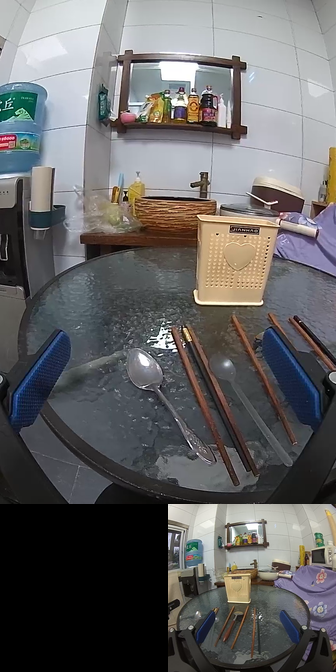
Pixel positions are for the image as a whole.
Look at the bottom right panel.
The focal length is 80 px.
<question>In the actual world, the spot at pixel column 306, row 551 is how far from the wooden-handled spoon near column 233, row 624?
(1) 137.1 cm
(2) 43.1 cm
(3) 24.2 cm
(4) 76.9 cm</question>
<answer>(1) 137.1 cm</answer>
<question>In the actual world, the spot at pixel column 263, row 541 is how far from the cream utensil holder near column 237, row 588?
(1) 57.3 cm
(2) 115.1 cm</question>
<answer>(2) 115.1 cm</answer>
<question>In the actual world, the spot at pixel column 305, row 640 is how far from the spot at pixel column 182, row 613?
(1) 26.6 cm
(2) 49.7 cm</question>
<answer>(2) 49.7 cm</answer>
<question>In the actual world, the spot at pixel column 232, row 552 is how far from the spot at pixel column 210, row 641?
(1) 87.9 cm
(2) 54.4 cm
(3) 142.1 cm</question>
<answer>(3) 142.1 cm</answer>
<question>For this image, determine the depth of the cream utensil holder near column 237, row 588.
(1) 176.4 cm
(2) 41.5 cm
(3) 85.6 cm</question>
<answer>(2) 41.5 cm</answer>
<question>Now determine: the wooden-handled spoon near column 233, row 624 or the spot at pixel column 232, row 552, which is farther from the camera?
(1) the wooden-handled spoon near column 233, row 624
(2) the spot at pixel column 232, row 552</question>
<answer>(2) the spot at pixel column 232, row 552</answer>
